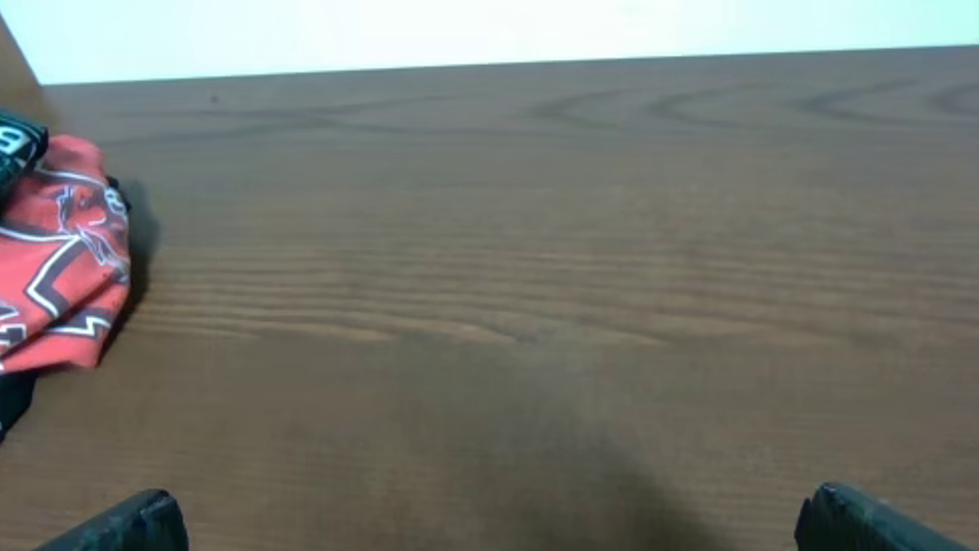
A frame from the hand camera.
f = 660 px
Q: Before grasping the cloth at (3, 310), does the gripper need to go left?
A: Yes.
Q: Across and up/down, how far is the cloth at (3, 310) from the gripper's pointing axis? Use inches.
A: Left 9.5 in and down 3.1 in.
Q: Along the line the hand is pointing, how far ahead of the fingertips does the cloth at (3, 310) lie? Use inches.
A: About 8.3 in.
